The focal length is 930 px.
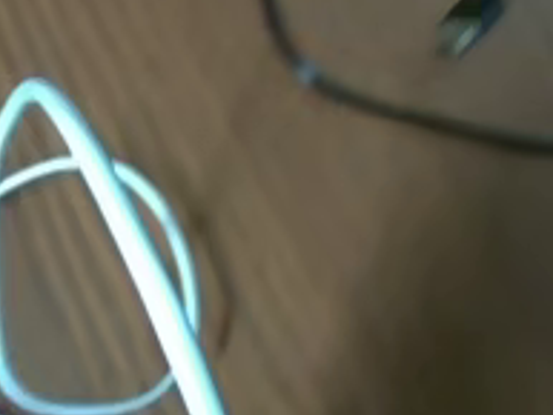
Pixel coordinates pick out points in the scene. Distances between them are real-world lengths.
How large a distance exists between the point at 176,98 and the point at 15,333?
95 millimetres

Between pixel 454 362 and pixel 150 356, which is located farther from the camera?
pixel 454 362

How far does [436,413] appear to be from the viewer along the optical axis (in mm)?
312

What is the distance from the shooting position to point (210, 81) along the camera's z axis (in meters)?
0.323

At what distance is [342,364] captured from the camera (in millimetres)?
308

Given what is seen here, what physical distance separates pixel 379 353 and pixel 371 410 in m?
0.019

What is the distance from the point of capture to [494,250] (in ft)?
1.093

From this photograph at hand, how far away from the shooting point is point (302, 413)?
300 mm

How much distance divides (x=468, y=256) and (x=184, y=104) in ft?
0.368

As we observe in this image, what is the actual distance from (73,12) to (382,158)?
11.7 cm

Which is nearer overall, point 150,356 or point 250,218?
point 150,356

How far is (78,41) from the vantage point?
314mm

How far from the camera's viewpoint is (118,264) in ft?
0.976

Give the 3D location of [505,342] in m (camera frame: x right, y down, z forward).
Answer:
(0.080, 0.047, 0.325)

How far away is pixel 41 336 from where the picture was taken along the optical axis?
28.5 centimetres

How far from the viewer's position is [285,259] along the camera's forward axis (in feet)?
1.025

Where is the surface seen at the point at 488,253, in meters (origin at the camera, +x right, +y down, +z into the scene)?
(0.075, 0.017, 0.333)

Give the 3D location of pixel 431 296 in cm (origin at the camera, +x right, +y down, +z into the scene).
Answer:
(5.3, 3.1, 32.2)

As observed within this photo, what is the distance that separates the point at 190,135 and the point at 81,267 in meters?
0.058

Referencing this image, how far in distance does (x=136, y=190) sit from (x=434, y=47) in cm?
12.5
